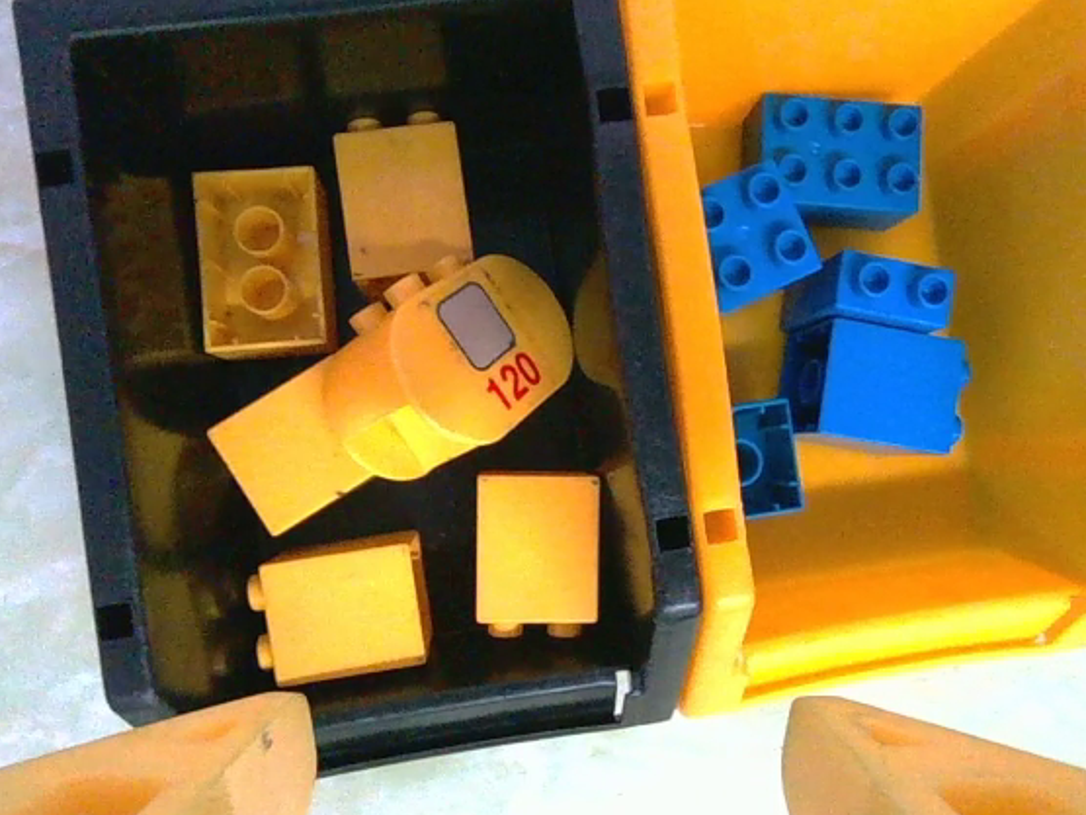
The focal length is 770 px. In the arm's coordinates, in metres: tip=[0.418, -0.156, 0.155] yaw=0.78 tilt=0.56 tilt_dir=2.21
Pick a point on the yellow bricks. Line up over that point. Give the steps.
Yellow bricks: pixel (536, 548)
Going straight down, the gripper lands at: (514, 579)
Error right in the picture ≈ 0.006 m
Error up in the picture ≈ 0.009 m
Picture right, in the arm's axes = (cos(yaw), sin(yaw)) = (cos(0.78), sin(0.78)) = (0.711, 0.703)
Picture up, in the arm's axes = (-sin(yaw), cos(yaw)) = (-0.703, 0.711)
Move = error right × picture right + error up × picture up = 0.006 × (0.711, 0.703) + 0.009 × (-0.703, 0.711) = (-0.002, 0.011) m
Target = tip + move = (0.418, -0.156) + (-0.002, 0.011) = (0.416, -0.145) m
Length of the move = √((-0.002)² + 0.011²) = 0.011 m
Lined up already (within 0.02 m)? 0.011 < 0.02, so yes
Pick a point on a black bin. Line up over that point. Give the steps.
Black bin: pixel (633, 270)
Going straight down, the gripper lands at: (514, 579)
Error right in the picture ≈ 0.022 m
Error up in the picture ≈ 0.069 m
Picture right, in the arm's axes = (cos(yaw), sin(yaw)) = (cos(0.78), sin(0.78)) = (0.711, 0.703)
Picture up, in the arm's axes = (-sin(yaw), cos(yaw)) = (-0.703, 0.711)
Move = error right × picture right + error up × picture up = 0.022 × (0.711, 0.703) + 0.069 × (-0.703, 0.711) = (-0.033, 0.065) m
Target = tip + move = (0.418, -0.156) + (-0.033, 0.065) = (0.385, -0.091) m
Length of the move = √((-0.033)² + 0.065²) = 0.073 m
Lined up already (within 0.02 m)? 0.073 ≥ 0.02, so no
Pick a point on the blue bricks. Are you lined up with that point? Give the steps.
Blue bricks: pixel (833, 163)
Going straight down, the gripper lands at: (514, 579)
Error right in the picture ≈ 0.090 m
Error up in the picture ≈ 0.118 m
Picture right, in the arm's axes = (cos(yaw), sin(yaw)) = (cos(0.78), sin(0.78)) = (0.711, 0.703)
Picture up, in the arm's axes = (-sin(yaw), cos(yaw)) = (-0.703, 0.711)
Move = error right × picture right + error up × picture up = 0.090 × (0.711, 0.703) + 0.118 × (-0.703, 0.711) = (-0.019, 0.147) m
Target = tip + move = (0.418, -0.156) + (-0.019, 0.147) = (0.399, -0.009) m
Length of the move = √((-0.019)² + 0.147²) = 0.148 m
Lined up (within 0.02 m)? 0.148 ≥ 0.02, so no
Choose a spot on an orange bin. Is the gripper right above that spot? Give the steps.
Orange bin: pixel (1067, 270)
Going straight down, the gripper lands at: (514, 579)
Error right in the picture ≈ 0.137 m
Error up in the picture ≈ 0.081 m
Picture right, in the arm's axes = (cos(yaw), sin(yaw)) = (cos(0.78), sin(0.78)) = (0.711, 0.703)
Picture up, in the arm's axes = (-sin(yaw), cos(yaw)) = (-0.703, 0.711)
Move = error right × picture right + error up × picture up = 0.137 × (0.711, 0.703) + 0.081 × (-0.703, 0.711) = (0.040, 0.154) m
Target = tip + move = (0.418, -0.156) + (0.040, 0.154) = (0.458, -0.002) m
Length of the move = √(0.040² + 0.154²) = 0.159 m
Lined up (within 0.02 m)? 0.159 ≥ 0.02, so no
